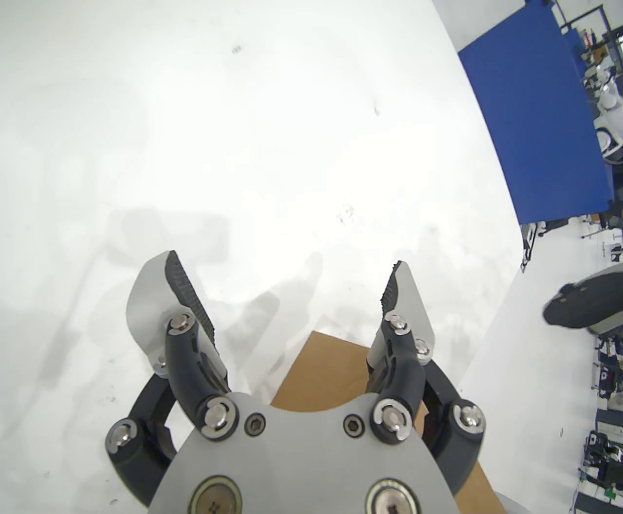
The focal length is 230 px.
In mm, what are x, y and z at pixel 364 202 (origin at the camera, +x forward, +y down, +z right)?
(242, -63, 64)

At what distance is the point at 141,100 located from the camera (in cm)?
14.7

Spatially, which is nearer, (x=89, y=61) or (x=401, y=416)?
(x=401, y=416)

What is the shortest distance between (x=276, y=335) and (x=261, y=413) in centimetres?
12.5

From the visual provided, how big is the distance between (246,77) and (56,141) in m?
0.142

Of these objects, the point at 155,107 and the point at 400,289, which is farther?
the point at 155,107

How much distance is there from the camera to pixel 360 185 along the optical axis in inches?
9.50

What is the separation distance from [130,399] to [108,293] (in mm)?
65

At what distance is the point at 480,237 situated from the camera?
1.202 feet

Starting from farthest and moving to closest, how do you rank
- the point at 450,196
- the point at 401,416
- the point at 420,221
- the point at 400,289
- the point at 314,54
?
1. the point at 450,196
2. the point at 420,221
3. the point at 314,54
4. the point at 400,289
5. the point at 401,416

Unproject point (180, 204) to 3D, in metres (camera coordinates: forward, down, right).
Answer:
(0.155, -0.040, -0.083)

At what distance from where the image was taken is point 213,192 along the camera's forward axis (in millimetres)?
167

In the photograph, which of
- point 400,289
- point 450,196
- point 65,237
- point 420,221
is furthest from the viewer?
point 450,196

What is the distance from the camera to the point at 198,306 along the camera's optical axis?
0.312 ft

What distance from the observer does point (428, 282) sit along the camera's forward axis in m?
0.288

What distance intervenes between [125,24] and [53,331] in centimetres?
20.5

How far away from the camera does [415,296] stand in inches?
3.85

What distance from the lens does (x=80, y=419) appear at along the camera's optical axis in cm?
12.0

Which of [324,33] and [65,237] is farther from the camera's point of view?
[324,33]

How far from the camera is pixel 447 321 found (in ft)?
0.993

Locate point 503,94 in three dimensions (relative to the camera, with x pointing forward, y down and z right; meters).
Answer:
(0.624, -0.495, 0.583)

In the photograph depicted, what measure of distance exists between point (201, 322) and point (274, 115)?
0.185 metres

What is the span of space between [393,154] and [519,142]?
72.0 cm
